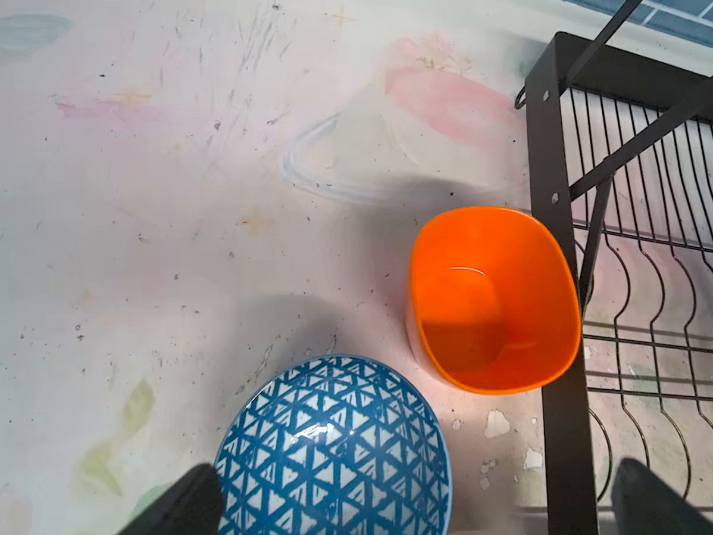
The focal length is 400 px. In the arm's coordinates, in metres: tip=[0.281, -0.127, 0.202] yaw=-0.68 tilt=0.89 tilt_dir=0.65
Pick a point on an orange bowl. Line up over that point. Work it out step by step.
Orange bowl: at (494, 302)
Spot straight below the gripper: (337, 435)
Offset right in the image ≈ 0.125 m
Offset up in the image ≈ 0.091 m
Image right, in the arm's axes = (cos(yaw), sin(yaw)) = (cos(-0.68), sin(-0.68)) = (0.778, -0.629)
Image up, in the arm's axes = (-sin(yaw), cos(yaw)) = (0.629, 0.778)
Move = offset right · image right + offset up · image up = 0.125 · (0.778, -0.629) + 0.091 · (0.629, 0.778) = (0.154, -0.008) m
Target = tip + move = (0.281, -0.127) + (0.154, -0.008) = (0.435, -0.135) m
Length of the move = √(0.154² + (-0.008)²) = 0.154 m
Lined up to begin with (within 0.02 m)? 0.154 ≥ 0.02, so no
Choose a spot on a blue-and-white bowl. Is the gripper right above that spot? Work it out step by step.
Blue-and-white bowl: at (333, 463)
Spot straight below the gripper: (337, 435)
Offset right in the image ≈ -0.001 m
Offset up in the image ≈ -0.013 m
Image right, in the arm's axes = (cos(yaw), sin(yaw)) = (cos(-0.68), sin(-0.68)) = (0.778, -0.629)
Image up, in the arm's axes = (-sin(yaw), cos(yaw)) = (0.629, 0.778)
Move = offset right · image right + offset up · image up = -0.001 · (0.778, -0.629) + (-0.013) · (0.629, 0.778) = (-0.009, -0.009) m
Target = tip + move = (0.281, -0.127) + (-0.009, -0.009) = (0.272, -0.136) m
Length of the move = √((-0.009)² + (-0.009)²) = 0.013 m
Lined up (within 0.02 m)? 0.013 < 0.02, so yes
